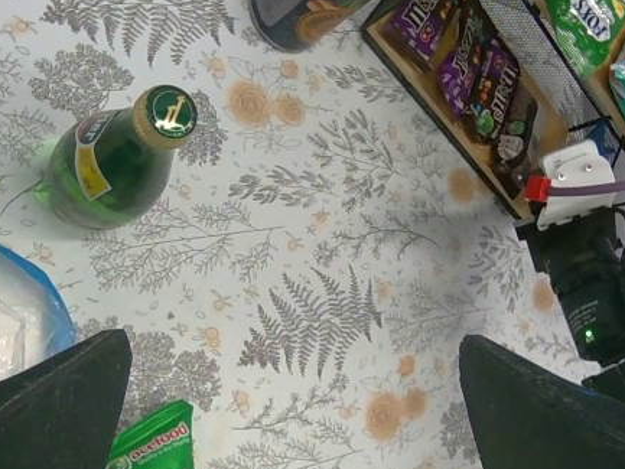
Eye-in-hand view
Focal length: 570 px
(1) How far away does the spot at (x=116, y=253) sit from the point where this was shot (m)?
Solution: 0.419 meters
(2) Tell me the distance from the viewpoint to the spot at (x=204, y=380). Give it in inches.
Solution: 17.4 inches
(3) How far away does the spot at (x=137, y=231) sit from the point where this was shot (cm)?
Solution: 43.1 centimeters
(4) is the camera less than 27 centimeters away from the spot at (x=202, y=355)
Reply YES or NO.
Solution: NO
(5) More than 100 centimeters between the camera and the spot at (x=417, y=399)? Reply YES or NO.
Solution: NO
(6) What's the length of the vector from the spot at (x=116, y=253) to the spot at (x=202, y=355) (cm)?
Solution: 10.5 centimeters
